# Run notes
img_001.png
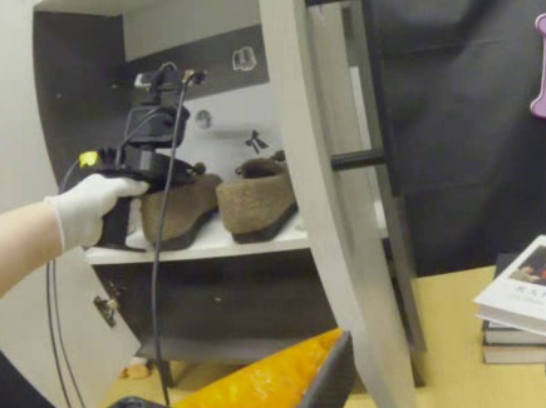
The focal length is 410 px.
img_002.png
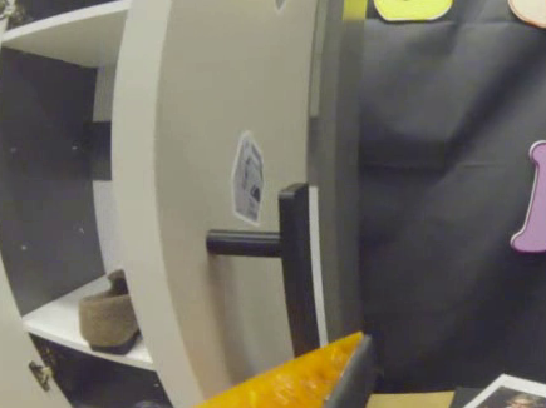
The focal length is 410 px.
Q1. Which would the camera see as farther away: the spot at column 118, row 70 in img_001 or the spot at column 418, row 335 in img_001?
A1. The farther one is the spot at column 118, row 70 in img_001.

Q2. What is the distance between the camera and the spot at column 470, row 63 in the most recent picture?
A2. Its depth is about 78.3 cm.

